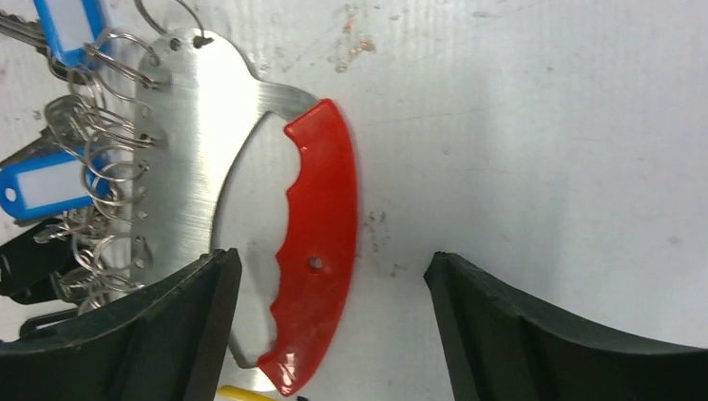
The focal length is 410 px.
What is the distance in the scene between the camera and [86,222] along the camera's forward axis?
0.166 meters

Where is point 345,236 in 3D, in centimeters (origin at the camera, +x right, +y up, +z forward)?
(-0.3, -1.3, 15.3)

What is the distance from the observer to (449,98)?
0.457ft

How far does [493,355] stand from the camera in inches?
4.14

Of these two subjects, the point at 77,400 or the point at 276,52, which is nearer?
the point at 77,400

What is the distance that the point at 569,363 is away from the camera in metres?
0.071

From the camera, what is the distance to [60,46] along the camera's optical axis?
0.147 meters

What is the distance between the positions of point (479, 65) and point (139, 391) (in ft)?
0.430

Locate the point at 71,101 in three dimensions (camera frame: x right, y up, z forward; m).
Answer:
(-0.109, 0.038, 0.156)

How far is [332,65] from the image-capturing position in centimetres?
14.2

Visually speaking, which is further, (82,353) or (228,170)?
(228,170)

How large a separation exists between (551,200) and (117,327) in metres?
0.133

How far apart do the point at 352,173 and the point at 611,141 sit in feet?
0.281

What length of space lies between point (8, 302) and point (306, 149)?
0.161 m

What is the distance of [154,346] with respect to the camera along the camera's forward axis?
3.62 inches

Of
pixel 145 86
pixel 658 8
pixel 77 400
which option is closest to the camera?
pixel 77 400

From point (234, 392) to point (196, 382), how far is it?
64 millimetres

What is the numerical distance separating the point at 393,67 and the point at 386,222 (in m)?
0.054

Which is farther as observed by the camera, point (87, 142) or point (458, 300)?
point (87, 142)

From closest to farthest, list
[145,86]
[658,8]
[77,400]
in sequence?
1. [77,400]
2. [658,8]
3. [145,86]

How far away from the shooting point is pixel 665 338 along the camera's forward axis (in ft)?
0.483

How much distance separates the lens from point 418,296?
15.6 cm

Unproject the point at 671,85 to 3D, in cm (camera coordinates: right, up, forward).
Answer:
(9.8, 3.5, 13.0)
